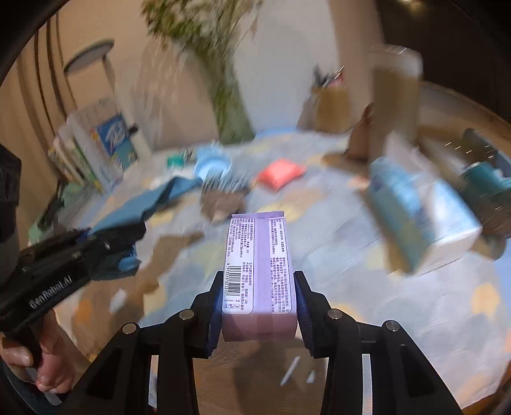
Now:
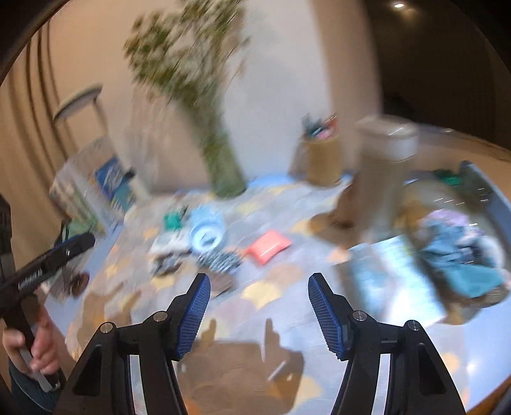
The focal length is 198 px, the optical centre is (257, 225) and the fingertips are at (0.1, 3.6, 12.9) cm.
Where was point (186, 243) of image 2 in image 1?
[190, 175]
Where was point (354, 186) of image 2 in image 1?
[367, 117]
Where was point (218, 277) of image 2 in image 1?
[226, 194]
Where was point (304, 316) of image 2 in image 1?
[331, 235]
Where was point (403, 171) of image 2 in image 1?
[414, 87]
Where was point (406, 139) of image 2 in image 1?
[413, 58]
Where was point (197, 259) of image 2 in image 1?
[203, 187]
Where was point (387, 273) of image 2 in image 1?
[418, 174]
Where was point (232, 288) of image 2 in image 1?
[242, 210]
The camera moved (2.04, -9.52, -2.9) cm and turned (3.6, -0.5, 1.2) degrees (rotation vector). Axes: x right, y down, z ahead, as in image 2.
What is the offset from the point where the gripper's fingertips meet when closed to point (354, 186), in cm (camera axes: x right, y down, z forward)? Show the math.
Same point in image 1: (367, 117)
Lens distortion: too large to triangulate
Estimated depth ~ 27.3 cm
Right of the camera ~ 14.8 cm
Down from the camera ~ -6.0 cm
Offset = (right, down, depth) - fingertips = (14.8, -6.0, 27.3) - (0.1, 3.6, 12.9) = (14.7, -9.6, 14.4) cm
Between the fingers? no
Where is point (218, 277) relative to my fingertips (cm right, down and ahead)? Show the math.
Same point in image 1: (226, 194)
Lens distortion: small
Corrected for the turn = (226, 194) rotated by (-3.6, 0.5, -1.2) degrees = (227, 207)
Shift in y = 207 - 277 = -70 px
Pixels from centre = 207 - 225 = -18 px
Depth = (focal length * move down - pixels from centre * move ahead) / shift = (198 * (-9.52) - (-18) * (-2.9)) / (-70) = (-1884.96 - 52.2) / (-70) = -1937.16 / (-70) = 27.7 cm
Right of the camera ~ -5.7 cm
Down from the camera ~ 7.5 cm
Offset = (right, down, depth) - fingertips = (-5.7, 7.5, 27.7) - (0.1, 3.6, 12.9) = (-5.8, 3.9, 14.8) cm
Between the fingers? no
